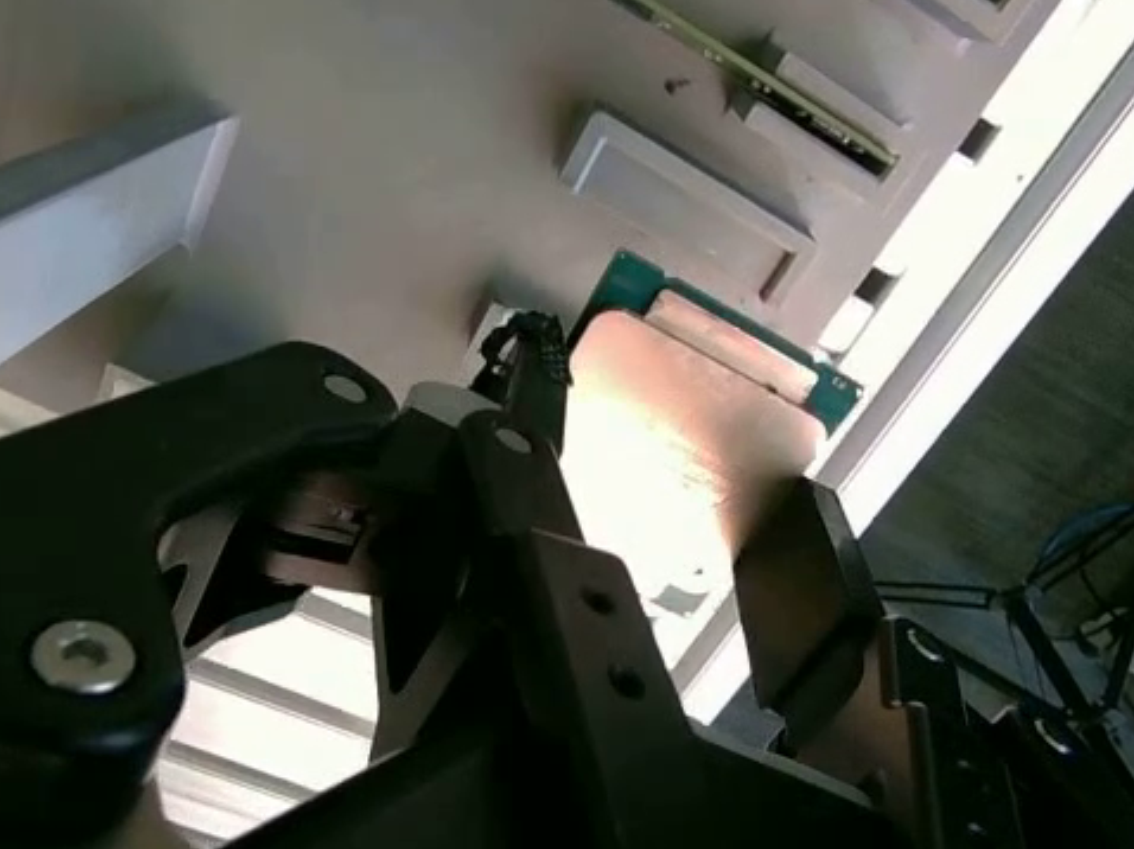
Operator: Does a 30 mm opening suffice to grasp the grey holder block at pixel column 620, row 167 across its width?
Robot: Yes
